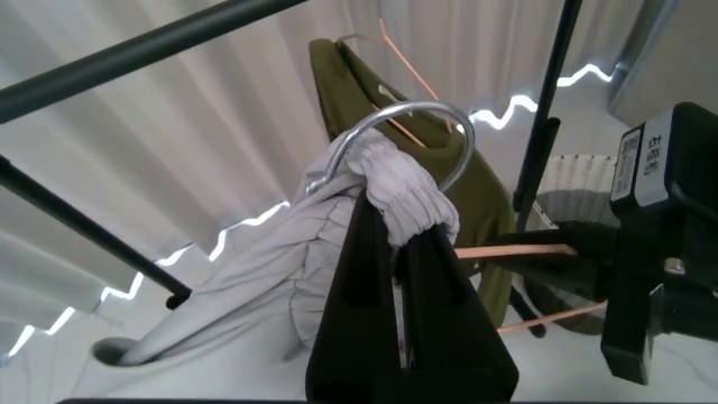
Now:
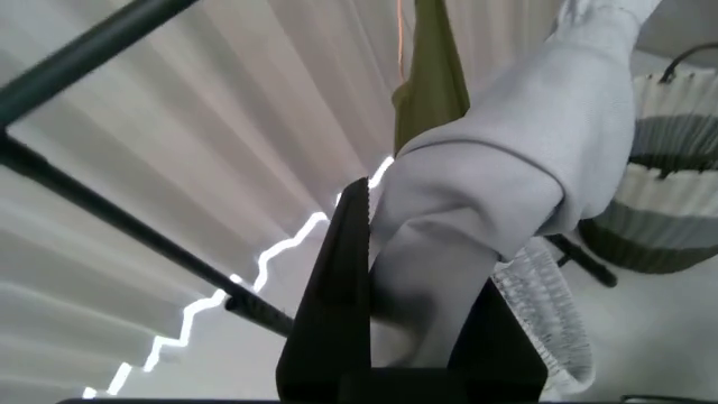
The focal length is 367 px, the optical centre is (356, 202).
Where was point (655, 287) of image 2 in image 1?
[575, 345]
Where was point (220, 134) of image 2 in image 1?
[206, 111]
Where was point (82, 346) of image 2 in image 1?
[28, 283]
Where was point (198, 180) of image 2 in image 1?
[176, 150]
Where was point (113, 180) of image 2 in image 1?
[90, 134]
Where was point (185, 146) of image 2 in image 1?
[169, 116]
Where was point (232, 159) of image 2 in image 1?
[214, 137]
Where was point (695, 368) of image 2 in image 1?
out of view
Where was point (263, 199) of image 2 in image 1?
[237, 179]
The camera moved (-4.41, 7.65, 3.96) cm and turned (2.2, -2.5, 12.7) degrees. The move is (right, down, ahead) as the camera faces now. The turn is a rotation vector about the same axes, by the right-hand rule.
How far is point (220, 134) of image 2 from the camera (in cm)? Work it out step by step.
In image 1: (206, 111)
Lens distortion: small
Without the rotation = (206, 111) rotated by (-2.2, 2.5, -12.7) degrees = (211, 160)
Disparity in y = 160 - 134 = 26 px
Pixels from centre = 160 - 202 = -42 px
Depth = (focal length * move down - pixels from centre * move ahead) / disparity = (367 * 7.65 - (-42) * 3.96) / 26 = (2807.55 - (-166.32)) / 26 = 2973.87 / 26 = 114.4 cm
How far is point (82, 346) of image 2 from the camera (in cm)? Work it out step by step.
In image 1: (28, 283)
Lens distortion: small
Without the rotation = (28, 283) rotated by (-2.2, 2.5, -12.7) degrees = (78, 362)
Disparity in y = 362 - 346 = 16 px
Pixels from centre = 362 - 202 = 160 px
Depth = (focal length * move down - pixels from centre * move ahead) / disparity = (367 * 7.65 - 160 * 3.96) / 16 = (2807.55 - 633.6) / 16 = 2173.95 / 16 = 135.9 cm
